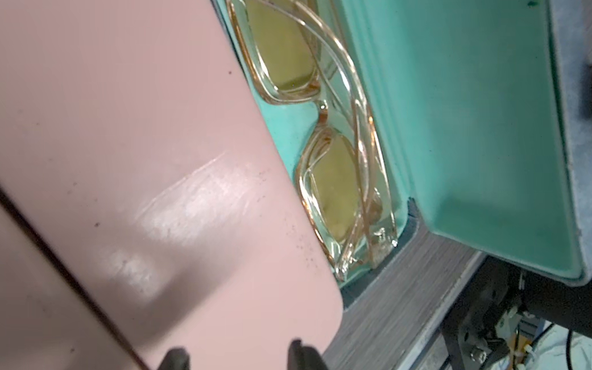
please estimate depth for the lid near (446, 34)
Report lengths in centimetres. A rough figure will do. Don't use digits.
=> Fifteen centimetres.
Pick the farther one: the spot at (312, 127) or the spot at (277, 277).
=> The spot at (312, 127).
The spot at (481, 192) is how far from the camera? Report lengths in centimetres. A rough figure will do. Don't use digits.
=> Eighteen centimetres.
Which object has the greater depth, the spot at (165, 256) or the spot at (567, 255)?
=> The spot at (567, 255).
